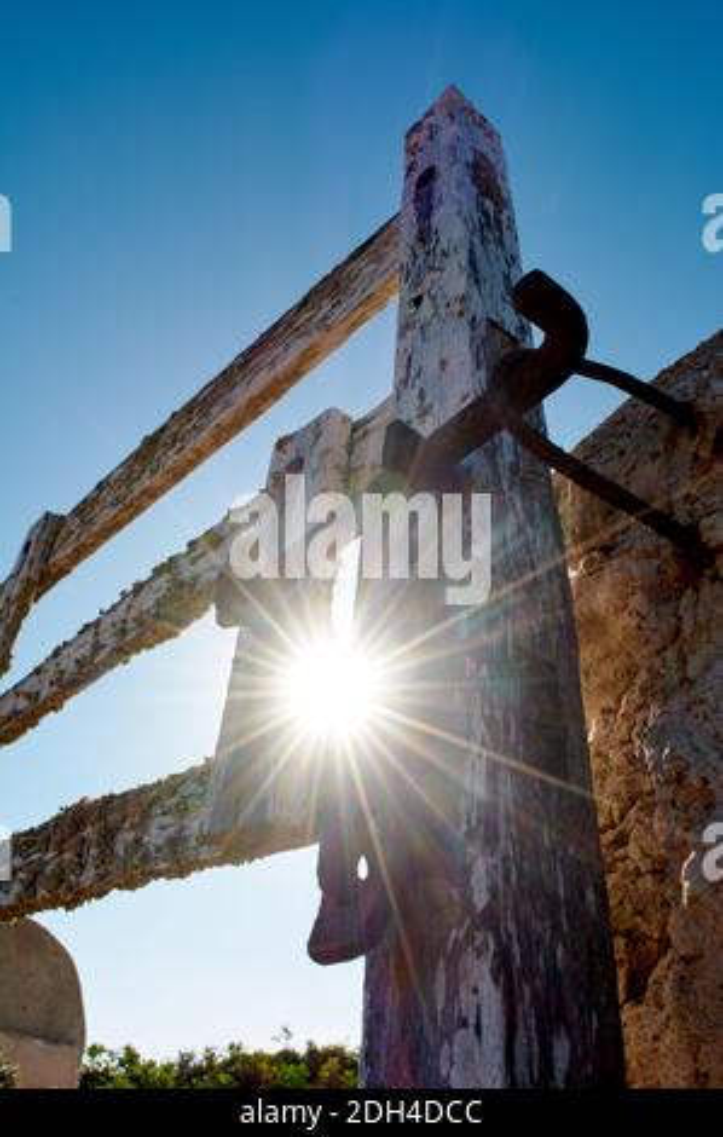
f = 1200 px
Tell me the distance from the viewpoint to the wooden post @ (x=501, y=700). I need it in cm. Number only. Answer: 102.7
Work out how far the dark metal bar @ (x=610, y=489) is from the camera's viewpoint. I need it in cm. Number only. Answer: 109.5
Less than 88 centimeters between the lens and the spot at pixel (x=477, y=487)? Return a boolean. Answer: false
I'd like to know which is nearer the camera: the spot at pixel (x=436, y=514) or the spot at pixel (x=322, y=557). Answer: spot at pixel (x=436, y=514)
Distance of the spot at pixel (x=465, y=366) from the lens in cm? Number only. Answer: 129.6
